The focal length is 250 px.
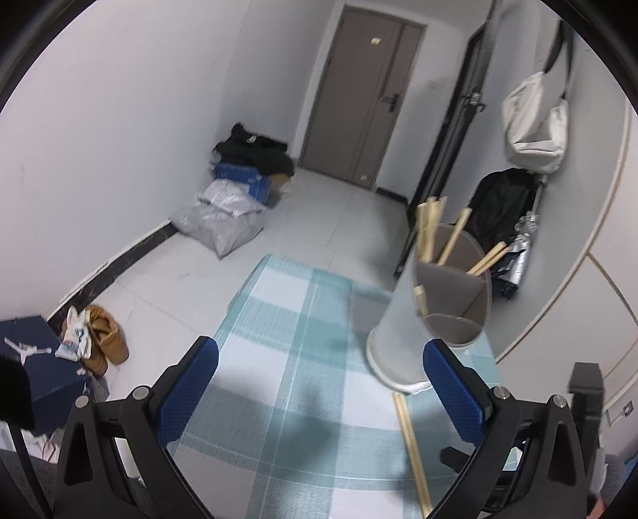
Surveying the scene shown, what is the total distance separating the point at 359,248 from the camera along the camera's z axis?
1.42 m

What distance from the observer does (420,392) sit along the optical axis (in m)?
0.27

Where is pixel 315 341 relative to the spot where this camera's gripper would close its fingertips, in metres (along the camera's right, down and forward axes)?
(-0.003, 0.053, 0.173)

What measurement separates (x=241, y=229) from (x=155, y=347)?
0.66 m

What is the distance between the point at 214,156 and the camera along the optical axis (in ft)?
3.76

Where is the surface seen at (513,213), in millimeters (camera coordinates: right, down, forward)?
(473, -143, 445)

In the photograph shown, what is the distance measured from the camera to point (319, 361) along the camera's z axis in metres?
0.28

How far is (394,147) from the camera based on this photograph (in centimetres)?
216.3

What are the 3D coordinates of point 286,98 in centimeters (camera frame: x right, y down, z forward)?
(-26.8, -145.6, 167.7)

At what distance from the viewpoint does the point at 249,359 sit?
0.26 meters

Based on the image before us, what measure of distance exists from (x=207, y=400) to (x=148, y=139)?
961 mm

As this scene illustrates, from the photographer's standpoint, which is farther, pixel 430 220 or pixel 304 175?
pixel 304 175

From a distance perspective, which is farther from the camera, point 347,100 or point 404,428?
point 347,100

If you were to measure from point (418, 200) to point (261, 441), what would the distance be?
2.34 meters

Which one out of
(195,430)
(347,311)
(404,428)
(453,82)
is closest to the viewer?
(195,430)

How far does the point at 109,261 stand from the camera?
0.70 metres

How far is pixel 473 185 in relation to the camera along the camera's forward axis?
0.85 m

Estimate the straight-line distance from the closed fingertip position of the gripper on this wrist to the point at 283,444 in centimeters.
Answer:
14.4

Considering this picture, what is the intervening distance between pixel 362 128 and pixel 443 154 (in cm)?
88.5

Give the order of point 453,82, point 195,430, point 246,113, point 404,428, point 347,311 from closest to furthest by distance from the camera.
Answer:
1. point 195,430
2. point 404,428
3. point 347,311
4. point 246,113
5. point 453,82

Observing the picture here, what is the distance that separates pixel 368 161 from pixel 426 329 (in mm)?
2470

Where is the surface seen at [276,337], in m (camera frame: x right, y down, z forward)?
(-0.051, 0.079, 0.291)

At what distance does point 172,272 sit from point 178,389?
0.98 meters

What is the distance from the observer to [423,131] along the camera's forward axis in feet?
6.49

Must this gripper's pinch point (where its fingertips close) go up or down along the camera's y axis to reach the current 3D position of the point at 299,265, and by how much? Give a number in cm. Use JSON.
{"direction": "up", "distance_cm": 4.7}

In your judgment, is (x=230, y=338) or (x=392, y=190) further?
(x=392, y=190)

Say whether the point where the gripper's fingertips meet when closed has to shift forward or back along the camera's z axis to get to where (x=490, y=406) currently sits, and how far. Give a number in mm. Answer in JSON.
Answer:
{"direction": "back", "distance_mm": 76}
